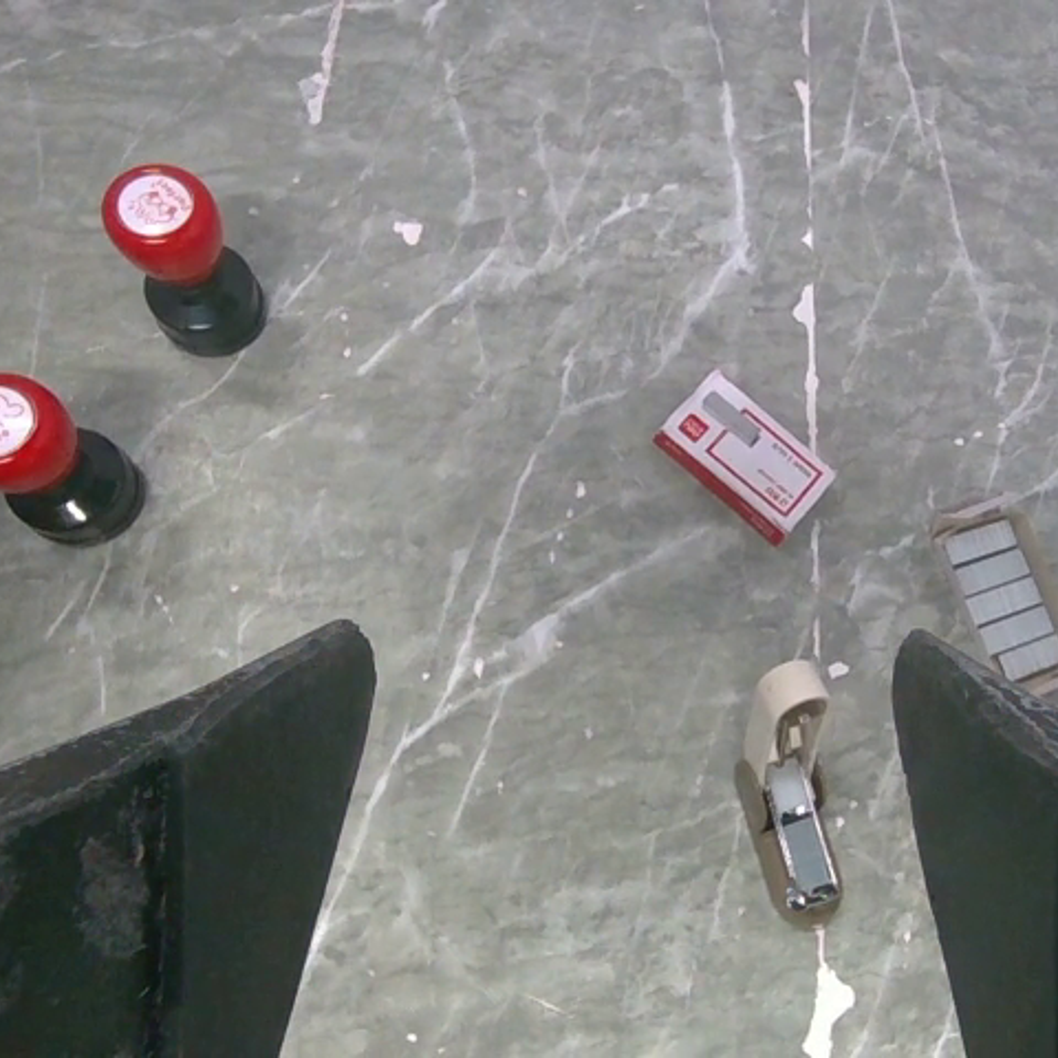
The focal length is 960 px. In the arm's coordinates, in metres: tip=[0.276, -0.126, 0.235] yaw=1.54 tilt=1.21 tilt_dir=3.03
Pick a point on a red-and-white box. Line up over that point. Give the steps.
Red-and-white box: at (726, 439)
Going straight down, the gripper lands at: (527, 759)
Error right in the image ≈ 0.073 m
Error up in the image ≈ 0.129 m
Image right, in the arm's axes = (cos(yaw), sin(yaw)) = (cos(1.54), sin(1.54)) = (0.031, 1.000)
Image up, in the arm's axes = (-sin(yaw), cos(yaw)) = (-1.000, 0.031)
Move = error right · image right + error up · image up = 0.073 · (0.031, 1.000) + 0.129 · (-1.000, 0.031) = (-0.127, 0.077) m
Target = tip + move = (0.276, -0.126) + (-0.127, 0.077) = (0.149, -0.049) m
Distance to move = √((-0.127)² + 0.077²) = 0.149 m
Lined up before the move (within 0.02 m)? 0.149 ≥ 0.02, so no
